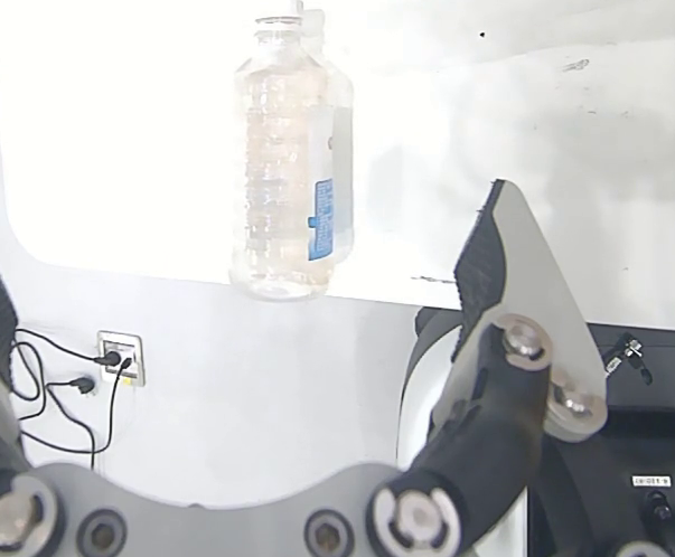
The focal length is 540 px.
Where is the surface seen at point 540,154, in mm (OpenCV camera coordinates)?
(117, -72, 330)

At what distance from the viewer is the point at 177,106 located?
360 millimetres

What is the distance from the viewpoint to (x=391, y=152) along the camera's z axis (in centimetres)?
34.5

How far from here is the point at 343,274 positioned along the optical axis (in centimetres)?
37.8

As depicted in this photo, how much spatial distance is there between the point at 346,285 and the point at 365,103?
122mm

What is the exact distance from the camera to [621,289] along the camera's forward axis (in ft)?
1.133

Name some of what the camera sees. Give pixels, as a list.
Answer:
- clear plastic bottle [291,169]

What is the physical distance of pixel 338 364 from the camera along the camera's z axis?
1070mm

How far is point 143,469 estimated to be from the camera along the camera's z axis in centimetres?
122.7

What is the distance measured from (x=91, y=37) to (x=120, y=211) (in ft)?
0.453

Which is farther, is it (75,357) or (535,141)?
(75,357)

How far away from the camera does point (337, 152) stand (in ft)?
1.076

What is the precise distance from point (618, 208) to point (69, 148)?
0.376 metres

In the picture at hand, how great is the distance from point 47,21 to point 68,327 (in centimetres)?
93.7

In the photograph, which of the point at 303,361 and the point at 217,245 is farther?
the point at 303,361

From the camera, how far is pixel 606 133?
1.048 ft

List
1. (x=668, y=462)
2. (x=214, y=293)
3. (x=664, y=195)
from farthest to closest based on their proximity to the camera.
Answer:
(x=214, y=293) > (x=668, y=462) > (x=664, y=195)

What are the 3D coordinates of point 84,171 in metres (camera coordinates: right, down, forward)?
(-0.198, -0.080, 0.392)
